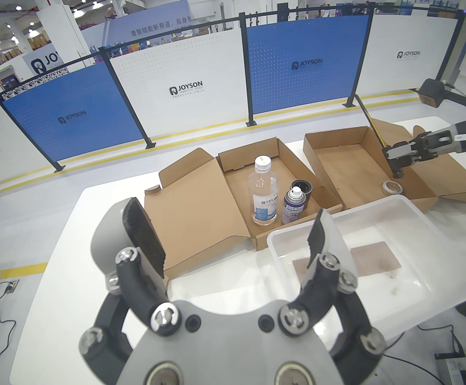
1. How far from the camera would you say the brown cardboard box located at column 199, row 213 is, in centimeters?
approx. 45.2 cm
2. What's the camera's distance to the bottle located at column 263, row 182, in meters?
approx. 0.349 m
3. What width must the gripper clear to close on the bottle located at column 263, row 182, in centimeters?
approx. 6.0 cm
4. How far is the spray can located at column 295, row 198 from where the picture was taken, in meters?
approx. 0.362 m
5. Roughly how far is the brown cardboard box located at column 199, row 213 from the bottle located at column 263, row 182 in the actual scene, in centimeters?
approx. 19.0 cm
